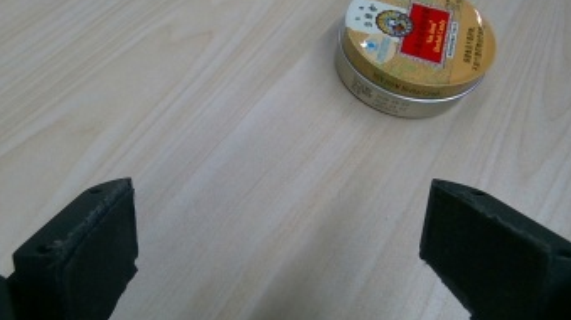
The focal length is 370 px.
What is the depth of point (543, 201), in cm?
15.8
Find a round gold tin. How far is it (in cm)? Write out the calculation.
Position in the image: (416, 39)
Opposite edges: (342, 26), (484, 74)
Apparent size = sqrt((484 - 342)**2 + (74 - 26)**2) = 150 px
Actual size ~ 6.6 cm
Depth = focal length * actual size / apparent size = 370 * 6.6 / 150 = 16.3 cm
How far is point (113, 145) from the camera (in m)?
0.168
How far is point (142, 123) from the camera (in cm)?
17.3
